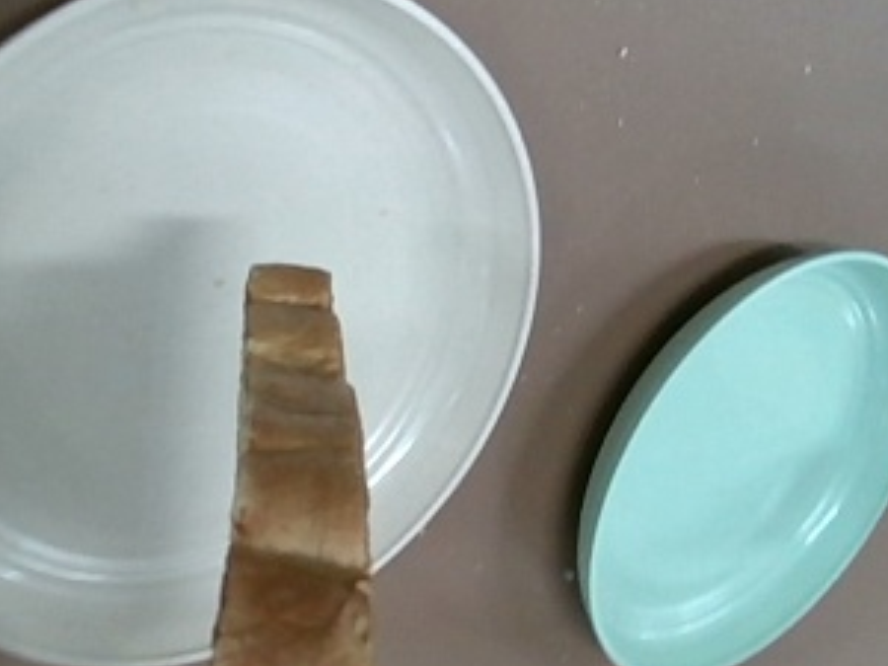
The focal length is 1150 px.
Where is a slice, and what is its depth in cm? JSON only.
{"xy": [294, 572], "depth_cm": 13.2}
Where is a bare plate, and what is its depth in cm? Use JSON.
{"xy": [93, 306], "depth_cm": 29.8}
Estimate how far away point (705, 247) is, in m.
0.43
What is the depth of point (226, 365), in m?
0.33
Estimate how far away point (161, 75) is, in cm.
27.9
